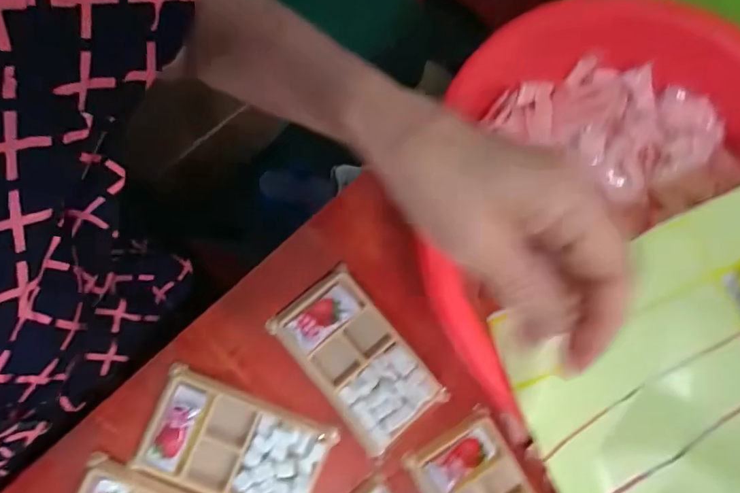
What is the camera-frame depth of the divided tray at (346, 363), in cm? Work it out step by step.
Edge pixels: (302, 296), (410, 426)
True size parallel to the image plane ≈ 13.6 cm
Size in the image = √((410 - 302)² + (426 - 296)²) = 169 px
Focal length ≈ 470 px
Distance from the camera = focal length × true size / size in the image = 470 × 13.6 / 169 = 37.8 cm
